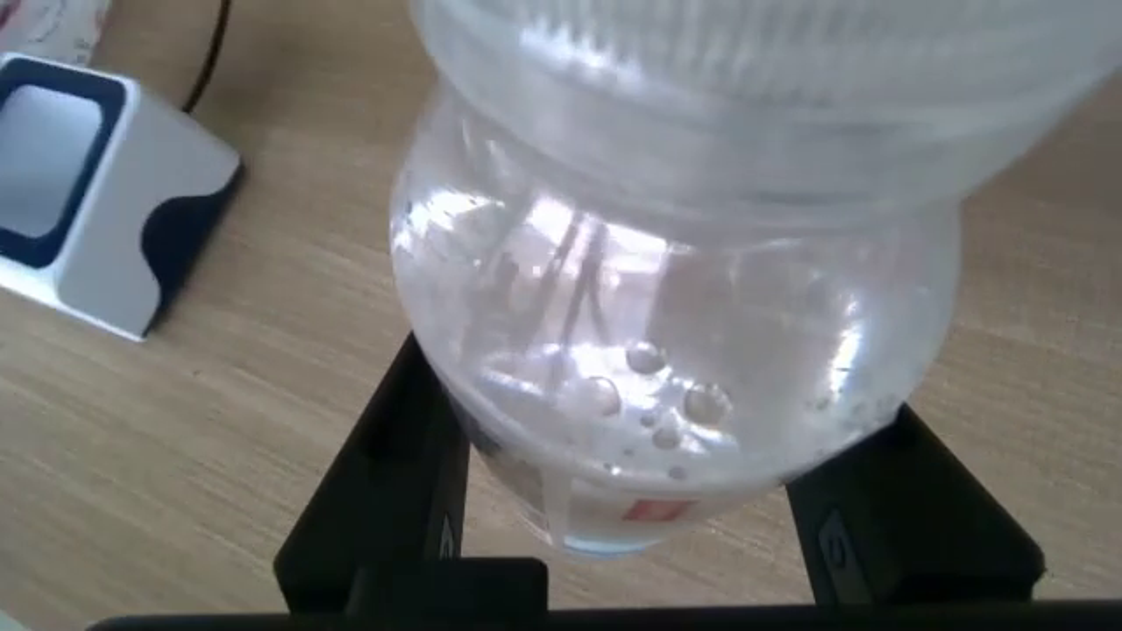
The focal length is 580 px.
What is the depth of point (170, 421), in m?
0.279
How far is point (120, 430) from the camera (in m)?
0.282
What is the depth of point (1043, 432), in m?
0.220
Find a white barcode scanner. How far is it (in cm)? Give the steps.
Position in the image: (118, 174)
Opposite edges: (44, 304), (134, 83)
Size in pixels = sqrt((134 - 44)^2 + (304 - 83)^2) = 239 px
Actual size: about 10.7 cm
Depth = focal length * actual size / size in pixels = 580 * 10.7 / 239 = 26.0 cm
